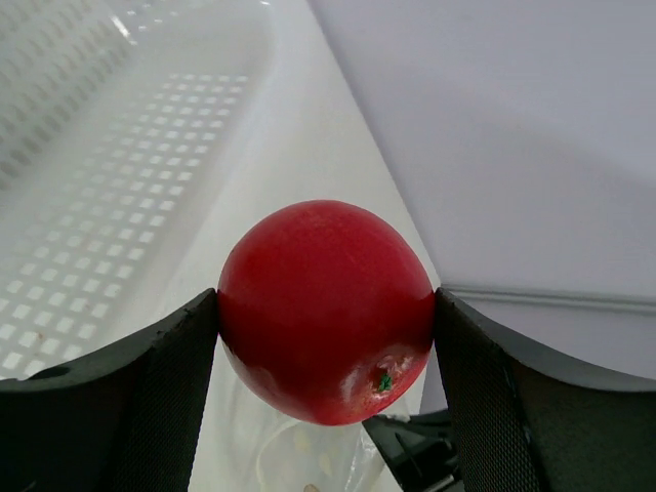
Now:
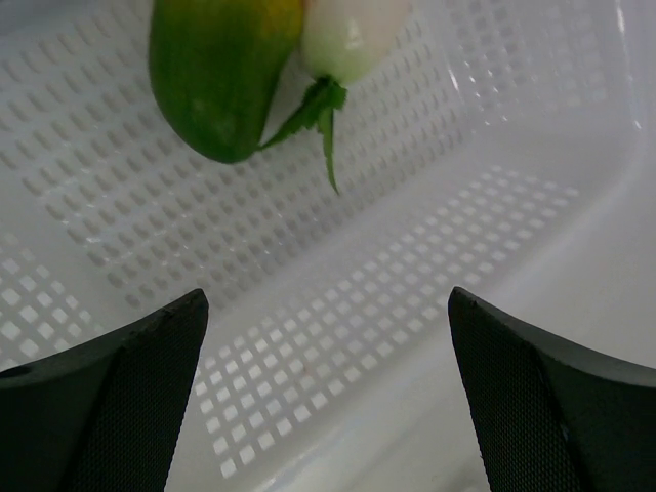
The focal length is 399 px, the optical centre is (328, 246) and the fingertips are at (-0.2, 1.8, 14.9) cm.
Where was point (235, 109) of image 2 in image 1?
out of view
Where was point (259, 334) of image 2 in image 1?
out of view
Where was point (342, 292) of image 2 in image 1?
[54, 243]
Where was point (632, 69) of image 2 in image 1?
out of view
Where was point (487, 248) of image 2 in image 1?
[189, 147]
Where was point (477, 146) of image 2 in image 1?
[146, 58]
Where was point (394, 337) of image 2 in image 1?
[130, 257]
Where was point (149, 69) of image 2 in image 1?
out of view
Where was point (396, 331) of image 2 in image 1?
[129, 251]
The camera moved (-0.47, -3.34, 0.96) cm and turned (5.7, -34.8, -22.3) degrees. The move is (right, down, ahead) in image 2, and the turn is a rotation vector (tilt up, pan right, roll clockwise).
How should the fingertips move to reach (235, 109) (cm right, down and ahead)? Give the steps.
Same point in image 1: out of view, so can't triangulate
Depth by eye ≈ 18.3 cm
Right of the camera = (x − centre x) × depth / focal length = (235 − 328) × 18.3 / 399 = -4.3 cm
Down from the camera = (y − centre y) × depth / focal length = (109 − 246) × 18.3 / 399 = -6.3 cm
From the fingertips = (right, down, depth) − fingertips = (-4.3, -6.3, 18.3) − (-0.2, 1.8, 14.9) = (-4.1, -8.1, 3.4) cm
Between the fingers? no
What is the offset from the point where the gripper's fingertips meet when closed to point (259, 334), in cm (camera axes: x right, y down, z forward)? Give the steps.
Same point in image 1: out of view, so can't triangulate
Depth by eye ≈ 23.9 cm
Right of the camera = (x − centre x) × depth / focal length = (259 − 328) × 23.9 / 399 = -4.1 cm
Down from the camera = (y − centre y) × depth / focal length = (334 − 246) × 23.9 / 399 = 5.3 cm
From the fingertips = (right, down, depth) − fingertips = (-4.1, 5.3, 23.9) − (-0.2, 1.8, 14.9) = (-3.9, 3.5, 9.0) cm
Between the fingers? no
